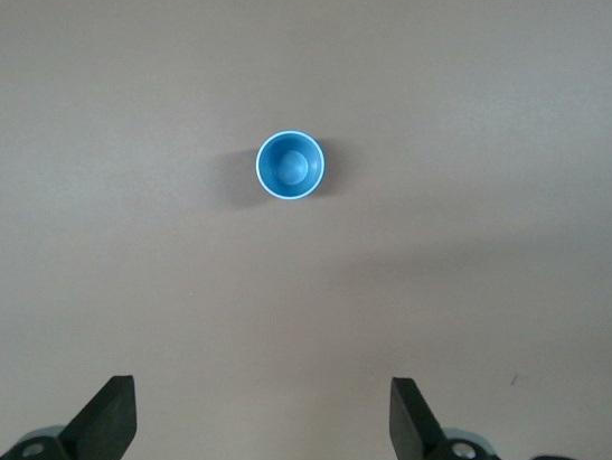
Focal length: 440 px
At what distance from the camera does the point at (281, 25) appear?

approximately 58.0cm

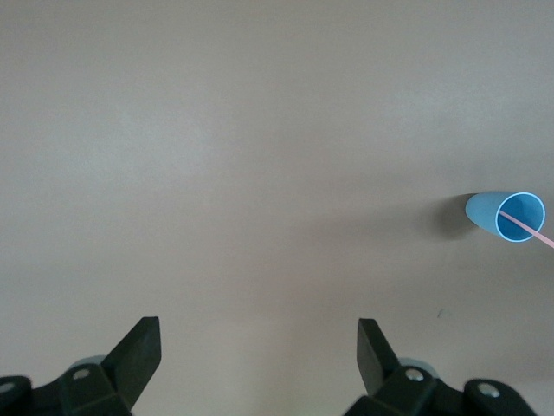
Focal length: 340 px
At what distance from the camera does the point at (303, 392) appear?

approximately 66.2cm

